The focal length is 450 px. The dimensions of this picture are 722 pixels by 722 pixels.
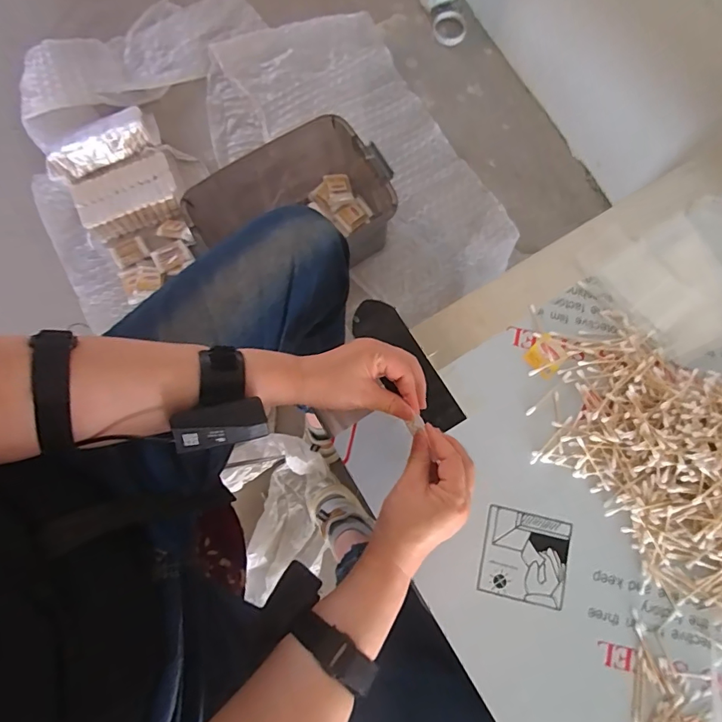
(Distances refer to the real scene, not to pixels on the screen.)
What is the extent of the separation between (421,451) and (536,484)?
0.520 feet

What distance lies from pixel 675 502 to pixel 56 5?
1.686 m

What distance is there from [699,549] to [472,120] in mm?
987

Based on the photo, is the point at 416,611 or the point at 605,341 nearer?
the point at 605,341

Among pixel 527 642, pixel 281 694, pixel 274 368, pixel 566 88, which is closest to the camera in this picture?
pixel 281 694

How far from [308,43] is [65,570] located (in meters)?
1.185

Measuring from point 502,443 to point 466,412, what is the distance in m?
0.052

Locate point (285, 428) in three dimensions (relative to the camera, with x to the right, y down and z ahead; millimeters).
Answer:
(-147, 136, 942)

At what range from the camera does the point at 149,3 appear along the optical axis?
1149mm

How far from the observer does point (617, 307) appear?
1.680 ft

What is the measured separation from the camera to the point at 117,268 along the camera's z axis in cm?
104.7

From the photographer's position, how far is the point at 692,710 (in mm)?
437

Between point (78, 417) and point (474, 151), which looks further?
point (474, 151)

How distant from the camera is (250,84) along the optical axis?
1.106 m

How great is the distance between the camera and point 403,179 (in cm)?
103.1

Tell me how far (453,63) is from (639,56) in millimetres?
421

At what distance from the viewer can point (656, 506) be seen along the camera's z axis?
45.2cm

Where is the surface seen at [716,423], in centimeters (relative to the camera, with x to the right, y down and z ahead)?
(36.7, 6.5, 43.2)

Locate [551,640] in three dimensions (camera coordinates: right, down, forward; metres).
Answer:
(0.201, 0.293, 0.463)

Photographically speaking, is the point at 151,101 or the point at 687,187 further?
the point at 151,101

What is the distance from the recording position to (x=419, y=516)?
39.1 centimetres

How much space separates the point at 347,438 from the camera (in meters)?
0.522

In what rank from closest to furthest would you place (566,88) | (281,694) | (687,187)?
(281,694)
(687,187)
(566,88)
